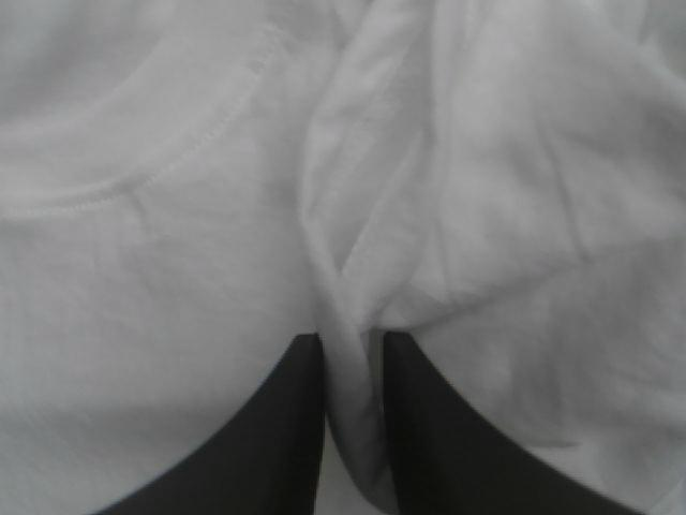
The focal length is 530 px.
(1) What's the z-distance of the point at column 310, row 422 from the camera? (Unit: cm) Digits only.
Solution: 9.6
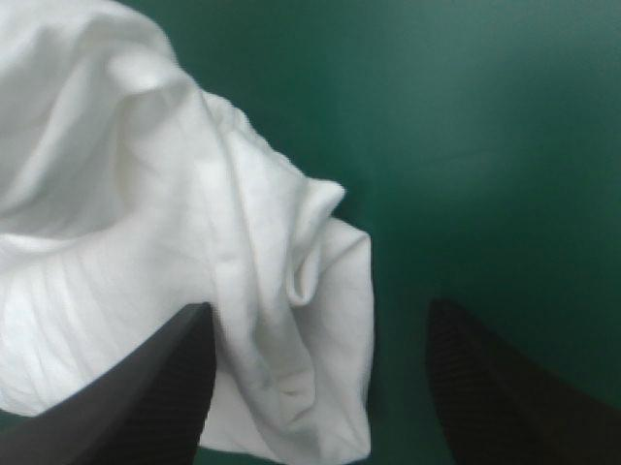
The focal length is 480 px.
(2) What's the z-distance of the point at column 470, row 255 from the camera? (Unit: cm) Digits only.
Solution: 12.2
